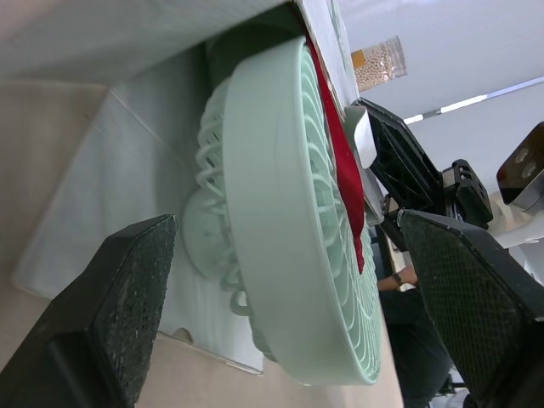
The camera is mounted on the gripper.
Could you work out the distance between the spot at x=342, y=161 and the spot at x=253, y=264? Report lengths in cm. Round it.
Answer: About 5 centimeters.
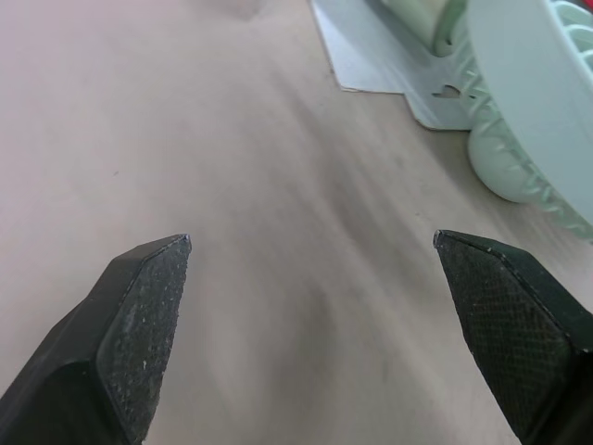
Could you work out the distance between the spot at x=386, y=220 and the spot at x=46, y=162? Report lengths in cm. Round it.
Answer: About 12 centimeters.
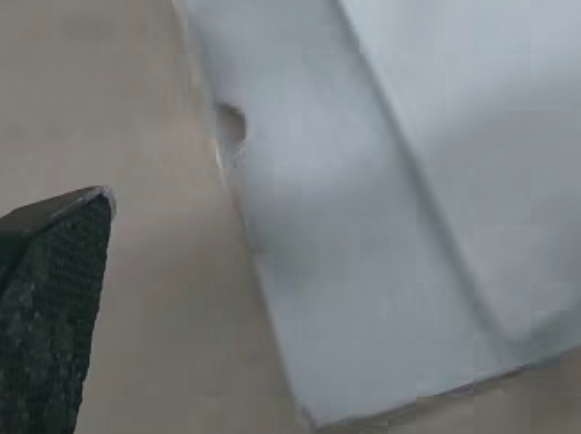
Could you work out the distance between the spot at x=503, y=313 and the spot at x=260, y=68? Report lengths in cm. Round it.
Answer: About 9 centimeters.
